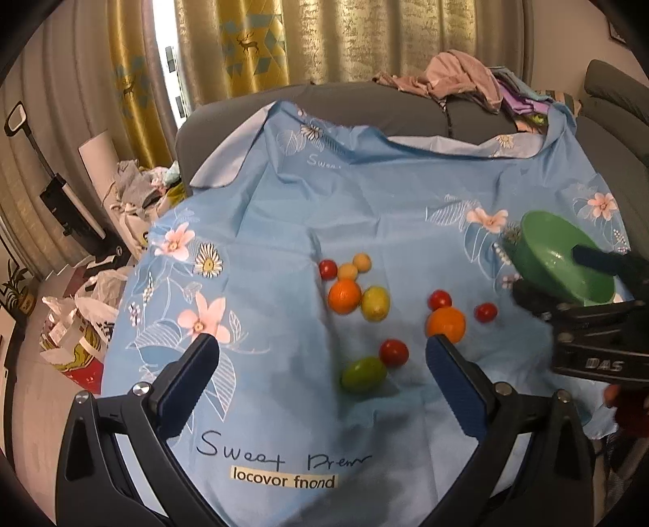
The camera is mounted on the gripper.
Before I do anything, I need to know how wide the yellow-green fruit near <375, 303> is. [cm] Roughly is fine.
3 centimetres

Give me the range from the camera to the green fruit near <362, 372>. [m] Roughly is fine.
0.22 metres

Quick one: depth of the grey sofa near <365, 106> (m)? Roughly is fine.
0.54 metres

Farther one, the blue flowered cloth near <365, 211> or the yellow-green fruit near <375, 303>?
the blue flowered cloth

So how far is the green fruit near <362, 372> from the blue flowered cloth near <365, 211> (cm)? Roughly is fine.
26 centimetres

